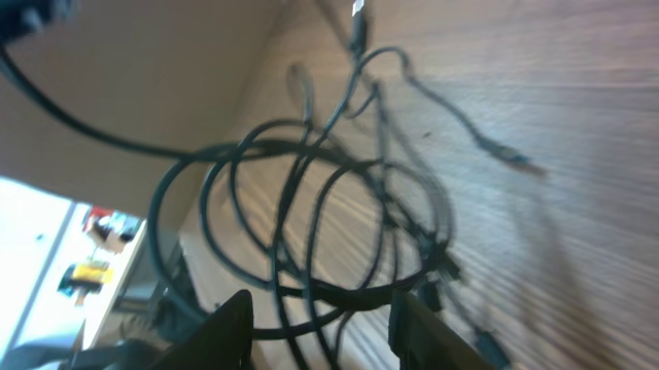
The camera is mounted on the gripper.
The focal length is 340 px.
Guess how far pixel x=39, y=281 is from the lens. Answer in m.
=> 1.998
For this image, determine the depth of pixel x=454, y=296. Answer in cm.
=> 22.2
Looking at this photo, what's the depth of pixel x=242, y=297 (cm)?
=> 8.3
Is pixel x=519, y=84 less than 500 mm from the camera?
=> Yes.
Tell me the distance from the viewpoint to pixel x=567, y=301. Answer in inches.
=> 6.9
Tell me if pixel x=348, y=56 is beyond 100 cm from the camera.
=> No.
